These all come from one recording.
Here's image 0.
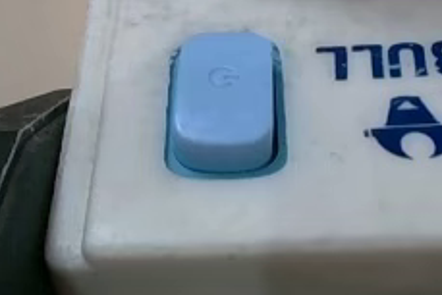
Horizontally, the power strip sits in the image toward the right.
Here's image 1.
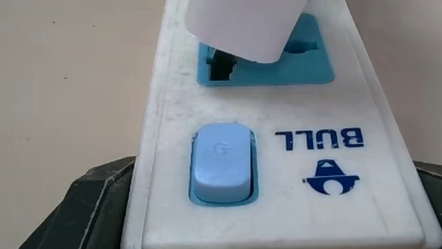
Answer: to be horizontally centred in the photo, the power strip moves left.
